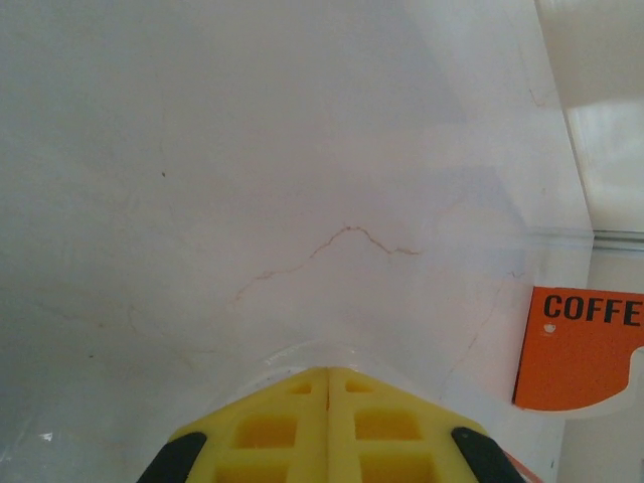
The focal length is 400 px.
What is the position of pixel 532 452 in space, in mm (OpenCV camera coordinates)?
(274, 275, 510)

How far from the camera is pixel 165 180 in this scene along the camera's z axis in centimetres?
11.2

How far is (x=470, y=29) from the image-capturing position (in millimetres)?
257

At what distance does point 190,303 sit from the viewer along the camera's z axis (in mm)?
121

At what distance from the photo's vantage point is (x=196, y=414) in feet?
0.411

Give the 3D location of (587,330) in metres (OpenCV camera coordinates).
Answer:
(0.256, 0.087, 0.378)

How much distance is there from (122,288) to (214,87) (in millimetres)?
65

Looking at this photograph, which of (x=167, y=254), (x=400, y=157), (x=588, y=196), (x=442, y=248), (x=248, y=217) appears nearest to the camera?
(x=167, y=254)

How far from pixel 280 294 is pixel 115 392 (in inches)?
2.45

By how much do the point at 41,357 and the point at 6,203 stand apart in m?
0.036

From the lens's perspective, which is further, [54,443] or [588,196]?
[588,196]

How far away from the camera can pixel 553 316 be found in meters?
0.407

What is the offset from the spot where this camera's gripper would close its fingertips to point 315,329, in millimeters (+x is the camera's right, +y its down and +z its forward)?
(-5, 2, 72)

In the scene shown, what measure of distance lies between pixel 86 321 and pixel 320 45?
0.126m

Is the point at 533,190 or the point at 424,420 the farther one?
the point at 533,190

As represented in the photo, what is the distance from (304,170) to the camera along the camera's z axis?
0.502 ft

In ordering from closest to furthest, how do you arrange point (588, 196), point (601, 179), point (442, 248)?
point (442, 248), point (601, 179), point (588, 196)

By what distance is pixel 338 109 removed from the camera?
16.5 cm

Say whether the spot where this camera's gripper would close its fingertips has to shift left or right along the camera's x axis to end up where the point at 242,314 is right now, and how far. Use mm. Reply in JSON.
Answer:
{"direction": "left", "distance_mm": 29}

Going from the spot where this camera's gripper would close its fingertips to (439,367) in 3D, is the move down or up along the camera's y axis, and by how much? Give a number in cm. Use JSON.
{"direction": "down", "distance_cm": 5.0}

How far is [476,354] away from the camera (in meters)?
0.316

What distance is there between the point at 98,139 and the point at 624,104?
21.66 inches

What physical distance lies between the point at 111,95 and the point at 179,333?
68mm

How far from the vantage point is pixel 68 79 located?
0.302 ft

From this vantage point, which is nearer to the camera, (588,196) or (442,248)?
(442,248)

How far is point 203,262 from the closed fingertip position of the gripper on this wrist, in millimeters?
56

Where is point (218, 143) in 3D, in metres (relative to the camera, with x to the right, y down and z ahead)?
(-0.032, -0.031, 0.124)
